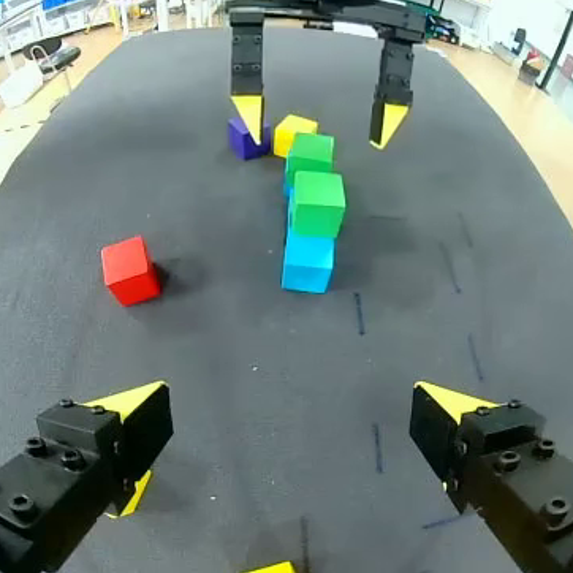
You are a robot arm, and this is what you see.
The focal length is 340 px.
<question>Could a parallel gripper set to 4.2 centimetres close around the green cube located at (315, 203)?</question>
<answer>Yep</answer>
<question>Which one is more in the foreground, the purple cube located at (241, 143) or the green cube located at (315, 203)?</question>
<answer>The green cube</answer>
